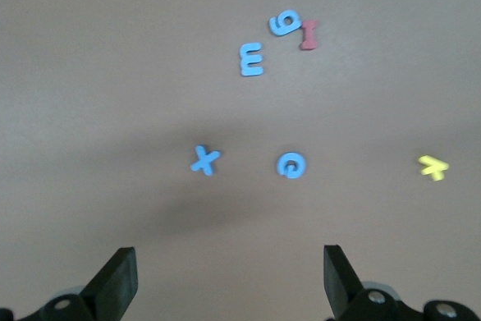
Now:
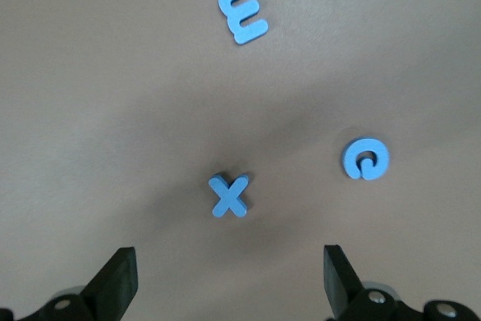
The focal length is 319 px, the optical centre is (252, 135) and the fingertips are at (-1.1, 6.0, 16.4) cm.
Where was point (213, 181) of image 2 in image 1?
[198, 148]
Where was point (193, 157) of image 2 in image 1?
[191, 129]
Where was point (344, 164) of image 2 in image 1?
[277, 164]
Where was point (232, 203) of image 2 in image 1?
[205, 165]
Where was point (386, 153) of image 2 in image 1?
[304, 164]
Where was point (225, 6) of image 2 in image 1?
[242, 53]
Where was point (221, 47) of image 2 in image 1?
[232, 73]
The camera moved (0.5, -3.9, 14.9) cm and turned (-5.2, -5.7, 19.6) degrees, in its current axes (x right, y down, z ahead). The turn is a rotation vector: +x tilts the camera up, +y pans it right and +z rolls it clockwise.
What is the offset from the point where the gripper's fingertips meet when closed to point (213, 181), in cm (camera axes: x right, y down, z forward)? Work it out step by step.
Match in image 1: (198, 148)
Lens distortion: small
Without the rotation = (198, 148) rotated by (5.2, 5.7, -19.6) degrees = (232, 131)
Disparity in y = 131 - 181 = -50 px
Pixels from centre = 131 - 135 = -4 px
Depth = (focal length · move down - pixels from centre · move ahead) / disparity = (319 · (-3.9) - (-4) · 14.9) / (-50) = (-1244.1 - (-59.6)) / (-50) = -1184.5 / (-50) = 23.7 cm
Right of the camera = (x - centre x) · depth / focal length = (213 - 252) · 23.7 / 319 = -2.9 cm
Down from the camera = (y - centre y) · depth / focal length = (181 - 135) · 23.7 / 319 = 3.4 cm
Offset = (right, down, depth) - fingertips = (-2.9, 3.4, 23.7) - (-1.1, 6.0, 16.4) = (-1.8, -2.6, 7.3) cm
Between the fingers? no
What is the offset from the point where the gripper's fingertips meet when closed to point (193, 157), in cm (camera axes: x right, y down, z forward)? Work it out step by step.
Match in image 1: (191, 129)
Lens distortion: small
Without the rotation = (191, 129) rotated by (5.2, 5.7, -19.6) degrees = (219, 116)
Disparity in y = 116 - 157 = -41 px
Pixels from centre = 116 - 135 = -19 px
Depth = (focal length · move down - pixels from centre · move ahead) / disparity = (319 · (-3.9) - (-19) · 14.9) / (-41) = (-1244.1 - (-283.1)) / (-41) = -961 / (-41) = 23.4 cm
Right of the camera = (x - centre x) · depth / focal length = (193 - 252) · 23.4 / 319 = -4.3 cm
Down from the camera = (y - centre y) · depth / focal length = (157 - 135) · 23.4 / 319 = 1.6 cm
Offset = (right, down, depth) - fingertips = (-4.3, 1.6, 23.4) - (-1.1, 6.0, 16.4) = (-3.2, -4.4, 7.0) cm
Between the fingers? no
